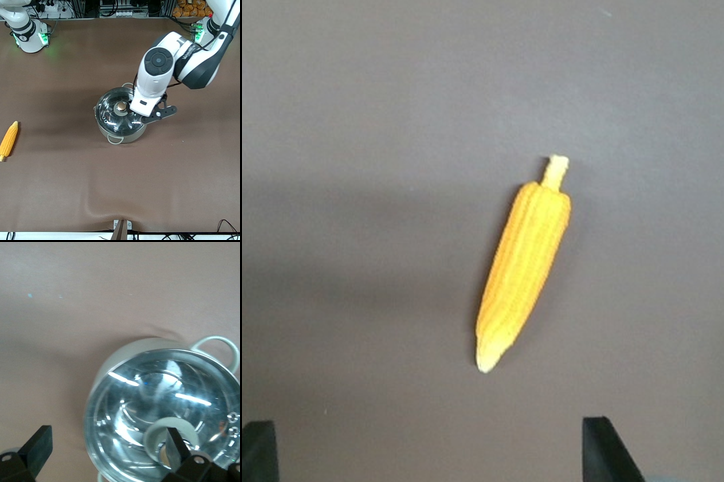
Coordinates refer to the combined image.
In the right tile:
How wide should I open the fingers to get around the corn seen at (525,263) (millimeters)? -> 51 mm.
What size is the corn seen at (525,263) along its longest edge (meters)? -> 0.210 m.
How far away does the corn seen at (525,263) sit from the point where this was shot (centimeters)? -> 45.3 cm.
